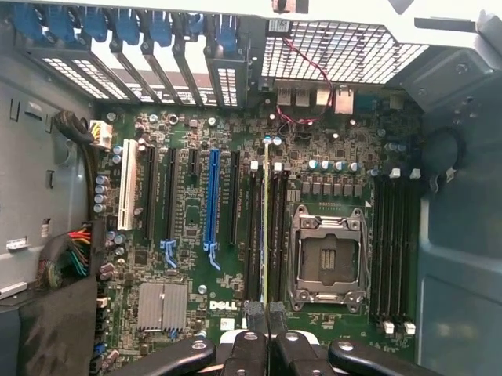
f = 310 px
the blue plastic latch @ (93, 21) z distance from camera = 7.3 inches
